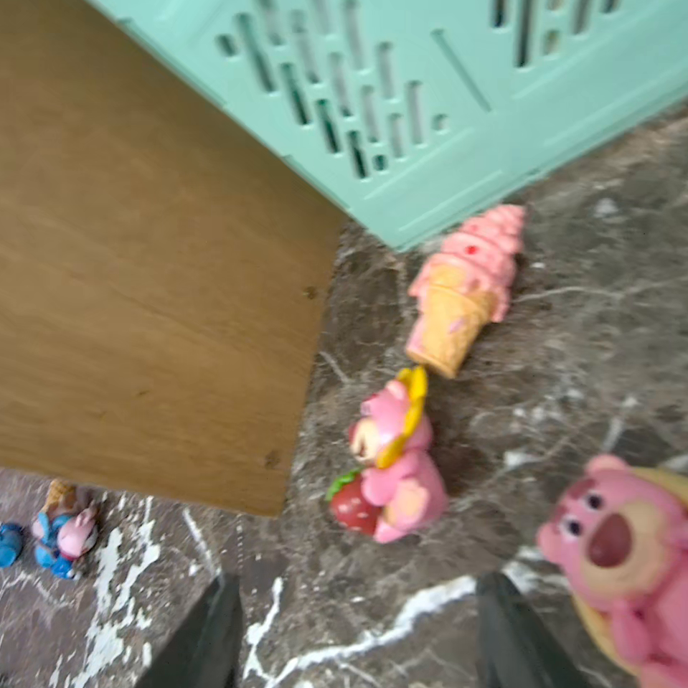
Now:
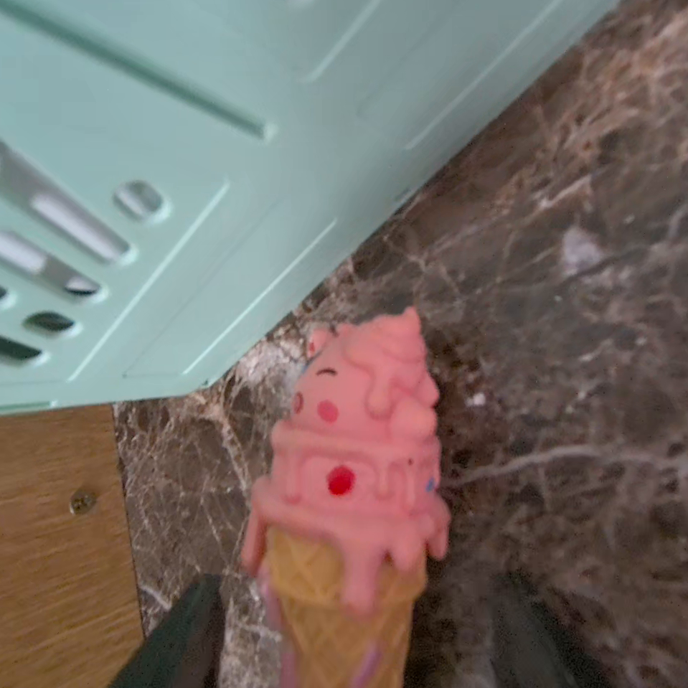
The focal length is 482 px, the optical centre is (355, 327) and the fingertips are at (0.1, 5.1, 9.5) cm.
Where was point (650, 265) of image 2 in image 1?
[632, 216]
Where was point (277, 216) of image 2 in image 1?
[481, 153]
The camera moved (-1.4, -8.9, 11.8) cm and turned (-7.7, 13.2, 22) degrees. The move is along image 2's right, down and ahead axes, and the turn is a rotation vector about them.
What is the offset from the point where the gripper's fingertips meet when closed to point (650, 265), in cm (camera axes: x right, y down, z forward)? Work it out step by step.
In image 1: (632, 216)
Lens distortion: small
With the camera's turn undone = (632, 216) rotated by (7.7, -13.2, -22) degrees = (443, 86)
Parallax in x = 443 − 650 = -207 px
Pixels from centre = 443 − 355 = 88 px
Depth = (focal length × move right − pixels from centre × move ahead) ÷ parallax = (482 × (-1.4) − 88 × 11.8) ÷ (-207) = (-674.8 − 1038.4) ÷ (-207) = -1713.2 ÷ (-207) = 8.3 cm
Right of the camera = (x − centre x) × depth ÷ focal length = (650 − 355) × 8.3 ÷ 482 = 5.1 cm
Down from the camera = (y − centre y) × depth ÷ focal length = (265 − 327) × 8.3 ÷ 482 = -1.1 cm
From the fingertips = (right, down, depth) − fingertips = (5.1, -1.1, 8.3) − (0.1, 5.1, 9.5) = (5.0, -6.2, -1.2) cm
Would closing now pinch that exact spot? no
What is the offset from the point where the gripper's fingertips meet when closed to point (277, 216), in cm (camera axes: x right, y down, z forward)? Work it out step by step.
In image 1: (481, 153)
Lens distortion: small, but non-square pixels can throw off triangulation
Depth by eye ≈ 9.2 cm
Right of the camera = (x − centre x) × depth ÷ focal length = (277 − 355) × 9.2 ÷ 482 = -1.5 cm
Down from the camera = (y − centre y) × depth ÷ focal length = (216 − 327) × 9.2 ÷ 482 = -2.1 cm
From the fingertips = (right, down, depth) − fingertips = (-1.5, -2.1, 9.2) − (0.1, 5.1, 9.5) = (-1.6, -7.2, -0.3) cm
Would closing now pinch that exact spot? no
